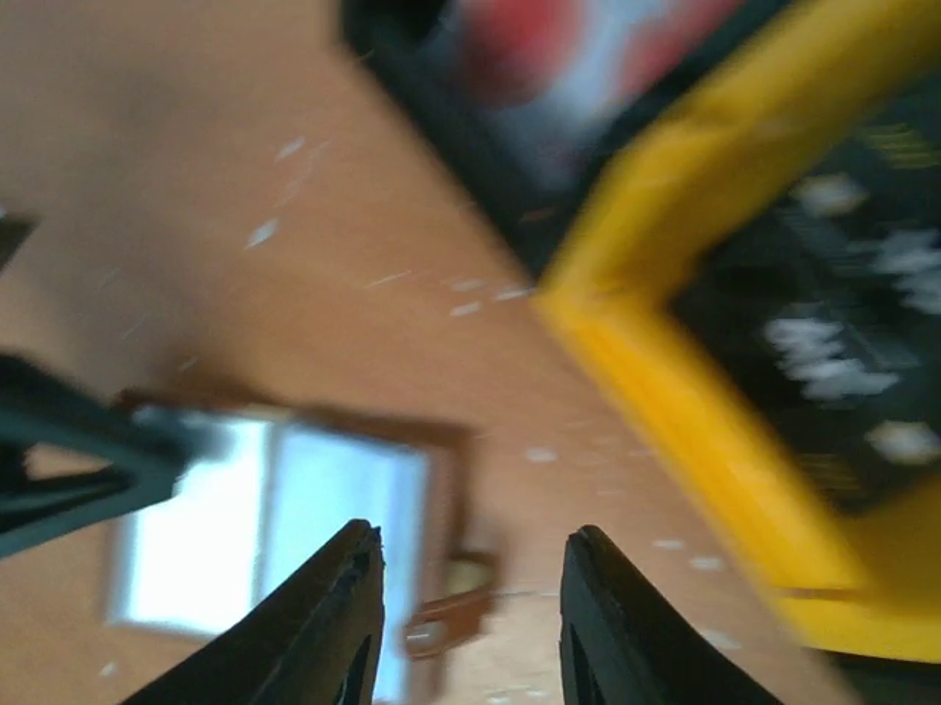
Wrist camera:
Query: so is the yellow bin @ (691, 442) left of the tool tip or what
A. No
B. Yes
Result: A
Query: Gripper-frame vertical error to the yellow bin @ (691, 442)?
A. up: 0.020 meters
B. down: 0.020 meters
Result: B
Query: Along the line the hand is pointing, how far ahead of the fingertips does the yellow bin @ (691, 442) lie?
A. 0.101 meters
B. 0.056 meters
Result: B
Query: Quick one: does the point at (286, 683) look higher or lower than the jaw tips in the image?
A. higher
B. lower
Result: B
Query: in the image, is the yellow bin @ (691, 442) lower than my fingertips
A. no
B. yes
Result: A
